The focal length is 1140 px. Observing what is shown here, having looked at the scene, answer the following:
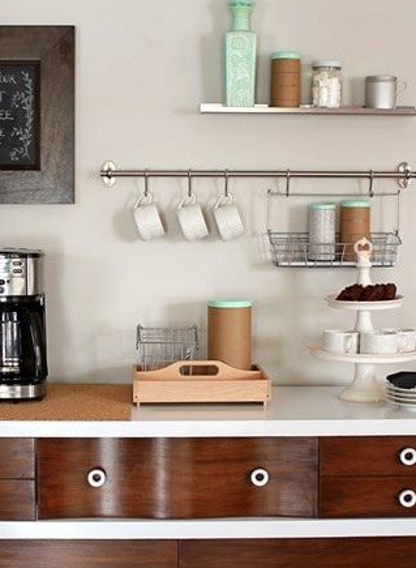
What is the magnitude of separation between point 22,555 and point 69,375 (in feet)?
2.13

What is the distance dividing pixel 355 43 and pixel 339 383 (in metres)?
0.96

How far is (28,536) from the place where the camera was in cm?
272

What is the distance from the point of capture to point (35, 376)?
9.66ft

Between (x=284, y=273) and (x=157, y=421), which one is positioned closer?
(x=157, y=421)

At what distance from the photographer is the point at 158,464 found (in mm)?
2738

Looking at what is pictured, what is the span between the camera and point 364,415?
2817mm

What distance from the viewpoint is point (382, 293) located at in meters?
2.99

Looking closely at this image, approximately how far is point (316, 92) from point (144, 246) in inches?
25.1

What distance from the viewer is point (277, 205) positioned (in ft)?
10.6

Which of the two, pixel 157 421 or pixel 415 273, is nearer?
pixel 157 421

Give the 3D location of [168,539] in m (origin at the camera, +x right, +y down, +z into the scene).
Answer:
(-0.09, 0.62, 2.73)

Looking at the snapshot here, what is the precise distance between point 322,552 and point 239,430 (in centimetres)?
36

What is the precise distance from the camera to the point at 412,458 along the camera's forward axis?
2.78 meters

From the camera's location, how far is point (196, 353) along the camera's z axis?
10.6 ft

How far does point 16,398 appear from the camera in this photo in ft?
9.49

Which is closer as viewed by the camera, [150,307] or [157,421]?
[157,421]

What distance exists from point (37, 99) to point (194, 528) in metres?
1.26

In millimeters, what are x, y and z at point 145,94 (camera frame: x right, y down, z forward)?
(-175, -528, 3190)

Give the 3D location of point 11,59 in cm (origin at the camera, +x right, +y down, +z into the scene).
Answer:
(-55, -62, 315)

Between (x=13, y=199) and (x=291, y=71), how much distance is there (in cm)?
84
